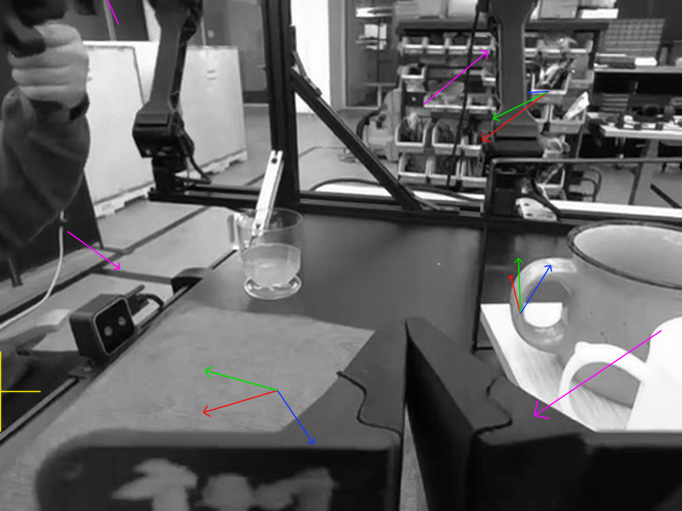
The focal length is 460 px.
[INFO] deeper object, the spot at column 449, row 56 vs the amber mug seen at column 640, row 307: spot at column 449, row 56
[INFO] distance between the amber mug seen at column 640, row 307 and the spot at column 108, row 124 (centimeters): 306
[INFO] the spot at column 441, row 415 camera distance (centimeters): 7
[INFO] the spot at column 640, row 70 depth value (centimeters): 316
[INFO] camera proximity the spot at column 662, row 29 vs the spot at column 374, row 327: spot at column 374, row 327
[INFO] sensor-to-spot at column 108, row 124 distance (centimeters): 277
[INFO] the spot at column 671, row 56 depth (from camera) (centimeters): 329
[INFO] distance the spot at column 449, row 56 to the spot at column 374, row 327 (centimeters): 190
